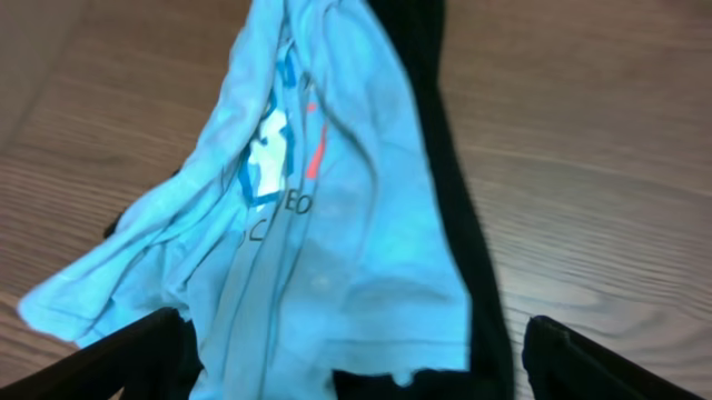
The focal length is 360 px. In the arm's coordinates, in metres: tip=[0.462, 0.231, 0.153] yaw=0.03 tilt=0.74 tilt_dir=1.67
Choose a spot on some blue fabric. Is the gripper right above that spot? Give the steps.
Blue fabric: at (283, 242)
Spot straight below the gripper: (368, 317)
Gap right in the picture ≈ -0.051 m
Gap up in the picture ≈ 0.043 m
Picture right, in the arm's axes = (cos(yaw), sin(yaw)) = (cos(0.03), sin(0.03)) = (1.000, 0.030)
Picture up, in the arm's axes = (-sin(yaw), cos(yaw)) = (-0.030, 1.000)
Move = gap right × picture right + gap up × picture up = -0.051 × (1.000, 0.030) + 0.043 × (-0.030, 1.000) = (-0.052, 0.041) m
Target = tip + move = (0.462, 0.231) + (-0.052, 0.041) = (0.410, 0.272) m
Length of the move = √((-0.052)² + 0.041²) = 0.066 m
Lined up (within 0.02 m)? 0.066 ≥ 0.02, so no
